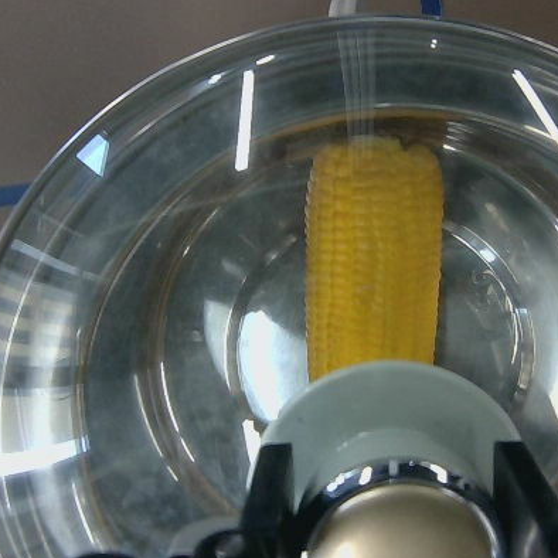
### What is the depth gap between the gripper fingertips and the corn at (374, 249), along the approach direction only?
That'd be 7.4 centimeters.

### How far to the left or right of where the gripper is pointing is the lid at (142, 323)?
Roughly 8.7 centimeters left for the lid at (142, 323).

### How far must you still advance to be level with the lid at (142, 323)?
It's 8.5 centimeters.

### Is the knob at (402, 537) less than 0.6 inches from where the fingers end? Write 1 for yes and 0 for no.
0

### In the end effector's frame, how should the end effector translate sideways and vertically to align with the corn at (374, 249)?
Shift 0.1 centimeters left and 4.8 centimeters up.

